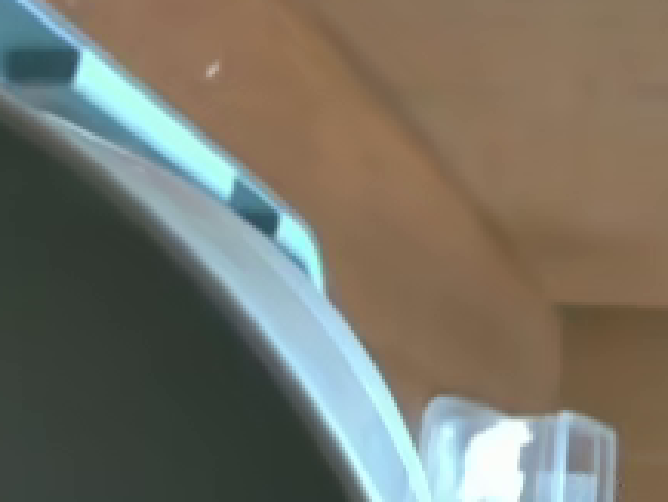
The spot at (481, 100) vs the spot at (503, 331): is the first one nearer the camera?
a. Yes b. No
a
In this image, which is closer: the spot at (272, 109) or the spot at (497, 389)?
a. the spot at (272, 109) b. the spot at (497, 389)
a
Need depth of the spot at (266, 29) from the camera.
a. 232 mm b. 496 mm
b
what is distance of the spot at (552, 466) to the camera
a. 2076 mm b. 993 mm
b
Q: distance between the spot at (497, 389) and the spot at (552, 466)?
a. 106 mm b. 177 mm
a
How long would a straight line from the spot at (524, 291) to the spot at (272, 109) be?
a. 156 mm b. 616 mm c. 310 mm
b
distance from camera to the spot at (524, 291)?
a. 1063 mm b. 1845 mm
a
